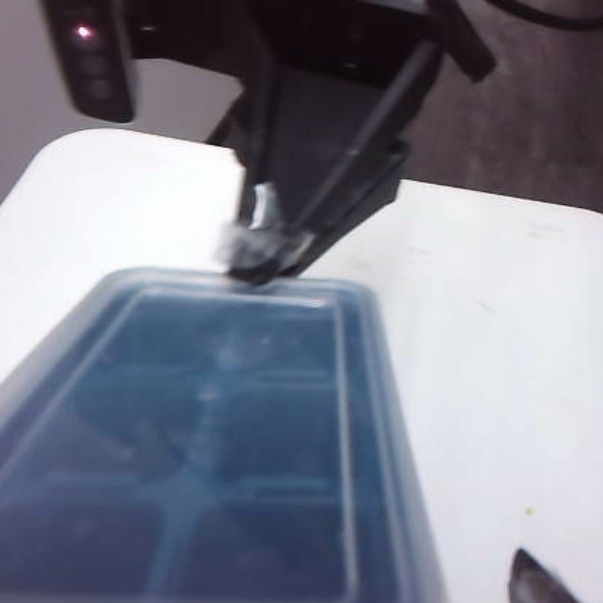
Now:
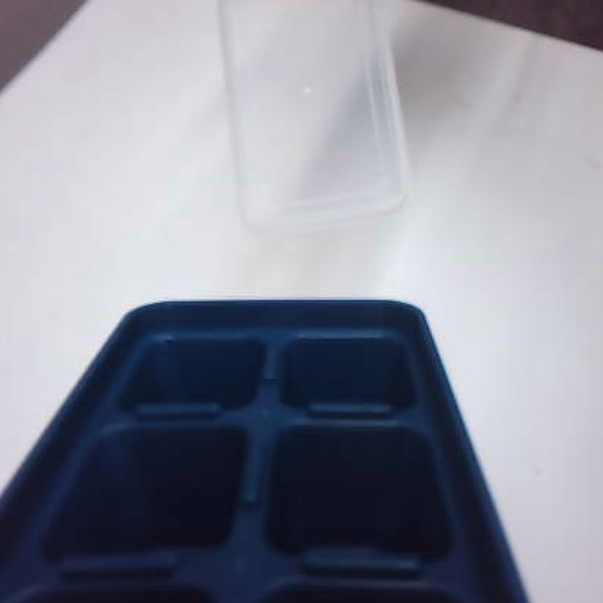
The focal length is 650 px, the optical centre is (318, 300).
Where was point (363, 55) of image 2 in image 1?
hidden
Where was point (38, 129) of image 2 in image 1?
out of view
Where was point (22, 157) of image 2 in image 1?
out of view
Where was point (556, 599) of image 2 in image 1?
out of view
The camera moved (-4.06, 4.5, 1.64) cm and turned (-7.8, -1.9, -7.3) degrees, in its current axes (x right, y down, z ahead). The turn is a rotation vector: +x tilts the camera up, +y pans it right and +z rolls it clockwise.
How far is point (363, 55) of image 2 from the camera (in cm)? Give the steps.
Same point in image 1: hidden, so can't triangulate
Estimated depth: about 43.1 cm
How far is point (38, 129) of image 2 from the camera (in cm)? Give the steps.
Same point in image 1: out of view, so can't triangulate
Estimated depth: about 35.5 cm
